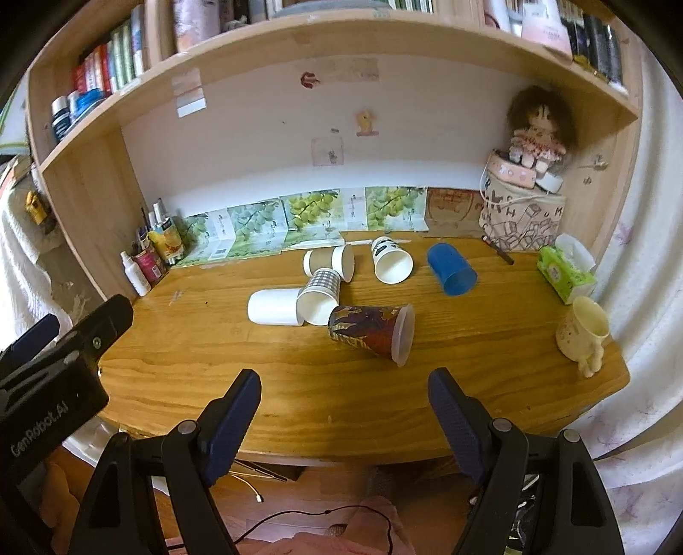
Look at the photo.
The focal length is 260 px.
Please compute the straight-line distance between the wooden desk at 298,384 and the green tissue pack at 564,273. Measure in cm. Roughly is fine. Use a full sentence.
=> The actual distance between the wooden desk at 298,384 and the green tissue pack at 564,273 is close to 55 cm.
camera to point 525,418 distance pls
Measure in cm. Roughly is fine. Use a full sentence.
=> The camera is separated from point 525,418 by 28 cm.
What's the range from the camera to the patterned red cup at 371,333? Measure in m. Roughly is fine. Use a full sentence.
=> Relative to the camera, the patterned red cup at 371,333 sits at a depth of 0.35 m.
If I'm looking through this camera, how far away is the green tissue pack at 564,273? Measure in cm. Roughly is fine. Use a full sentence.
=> The camera is separated from the green tissue pack at 564,273 by 40 cm.
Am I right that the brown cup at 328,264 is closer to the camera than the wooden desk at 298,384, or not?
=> no
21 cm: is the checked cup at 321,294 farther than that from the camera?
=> yes
